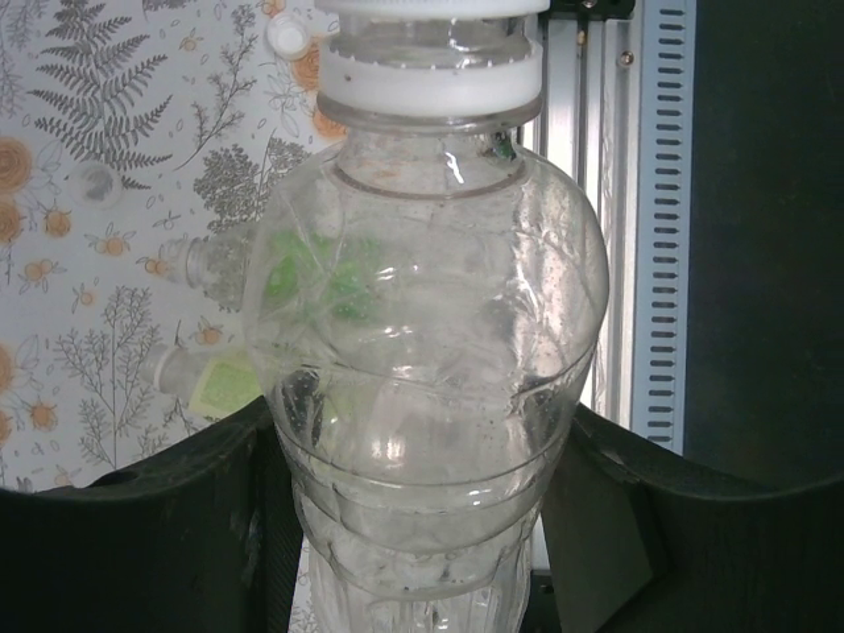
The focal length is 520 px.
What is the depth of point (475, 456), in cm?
8.0
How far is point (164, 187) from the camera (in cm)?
37.3
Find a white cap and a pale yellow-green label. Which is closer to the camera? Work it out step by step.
White cap: pixel (288, 38), depth ≈ 37.4 cm
Pale yellow-green label: pixel (227, 388), depth ≈ 31.2 cm
Compare the depths: 31.2 < 37.4
Closer to the camera: pale yellow-green label
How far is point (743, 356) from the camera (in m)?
0.386
